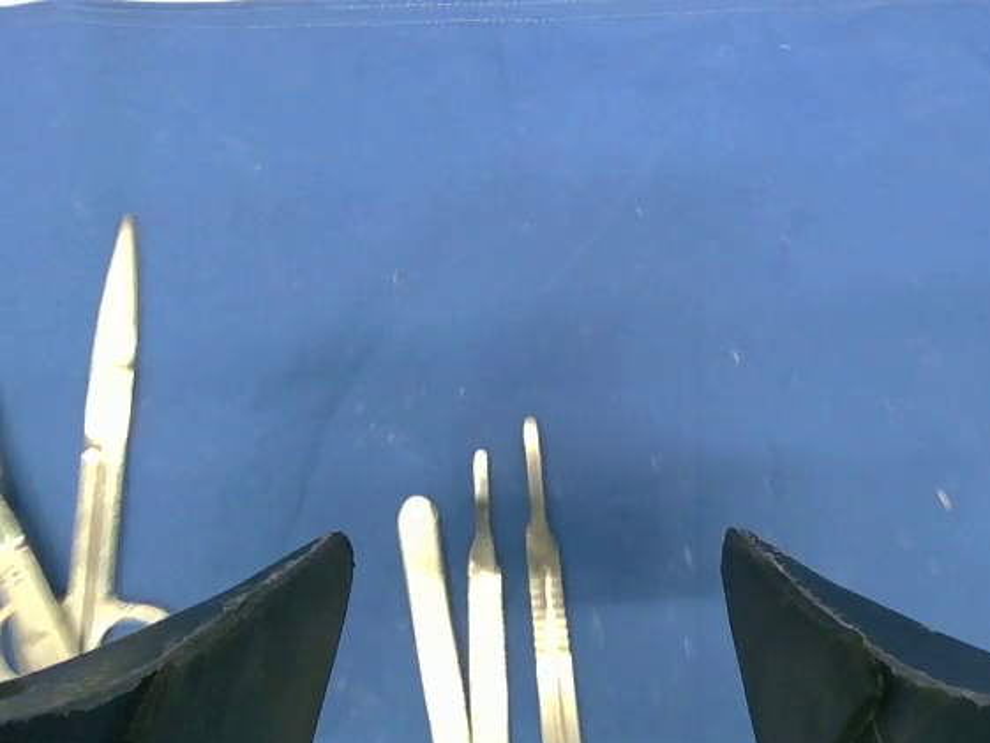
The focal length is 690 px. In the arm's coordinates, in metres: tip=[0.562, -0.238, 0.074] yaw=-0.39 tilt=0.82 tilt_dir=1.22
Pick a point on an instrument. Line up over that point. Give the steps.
Instrument: pixel (53, 630)
Going straight down, the gripper lands at: (552, 511)
Gap right in the picture ≈ -0.143 m
Gap up in the picture ≈ -0.035 m
Picture right, in the arm's axes = (cos(yaw), sin(yaw)) = (cos(-0.39), sin(-0.39)) = (0.925, -0.380)
Picture up, in the arm's axes = (-sin(yaw), cos(yaw)) = (0.380, 0.925)
Move = gap right × picture right + gap up × picture up = -0.143 × (0.925, -0.380) + (-0.035) × (0.380, 0.925) = (-0.146, 0.022) m
Goal = tip + move = (0.562, -0.238) + (-0.146, 0.022) = (0.416, -0.216) m
Length of the move = √((-0.146)² + 0.022²) = 0.148 m
Already lined up (within 0.02 m)? 0.148 ≥ 0.02, so no
